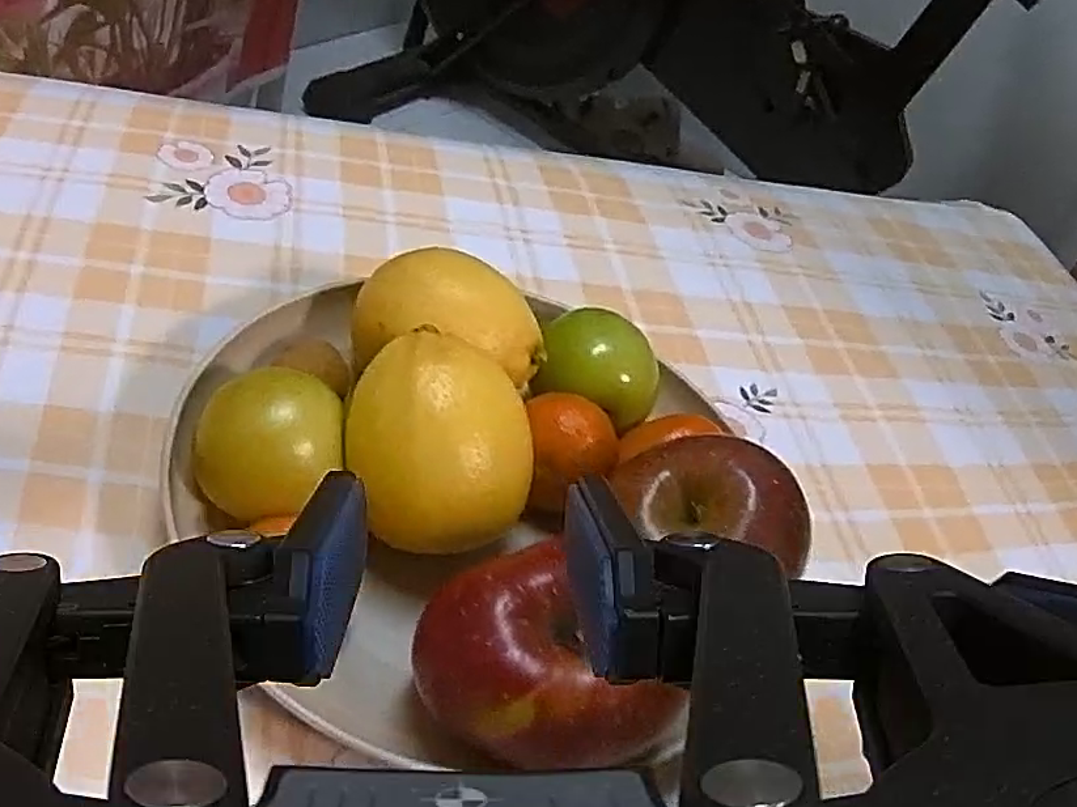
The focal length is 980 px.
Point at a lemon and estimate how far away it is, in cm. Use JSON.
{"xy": [450, 292], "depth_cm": 31.1}
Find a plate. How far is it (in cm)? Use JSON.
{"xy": [369, 705], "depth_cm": 24.3}
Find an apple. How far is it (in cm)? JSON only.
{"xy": [726, 487], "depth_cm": 25.9}
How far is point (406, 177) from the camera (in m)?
0.468
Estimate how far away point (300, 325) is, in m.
0.332
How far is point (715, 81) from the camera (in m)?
1.313
